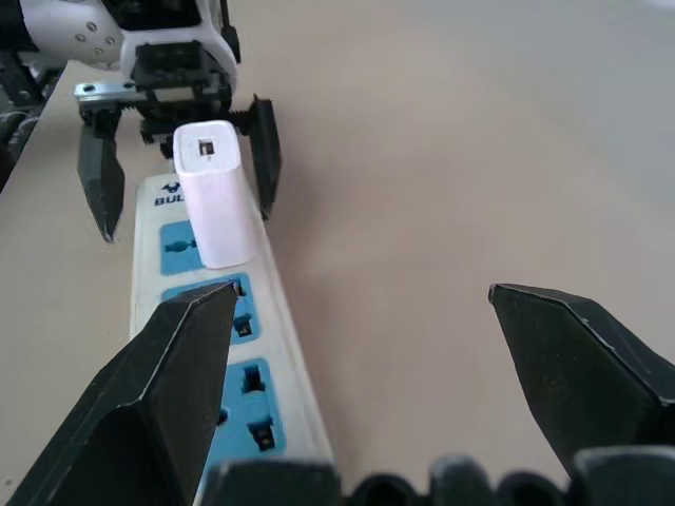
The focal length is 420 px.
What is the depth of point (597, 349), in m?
0.067
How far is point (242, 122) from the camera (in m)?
0.232
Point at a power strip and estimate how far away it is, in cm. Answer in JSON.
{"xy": [270, 416], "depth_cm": 12.9}
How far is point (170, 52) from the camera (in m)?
0.204
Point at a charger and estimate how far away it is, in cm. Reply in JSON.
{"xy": [207, 157], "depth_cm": 14.9}
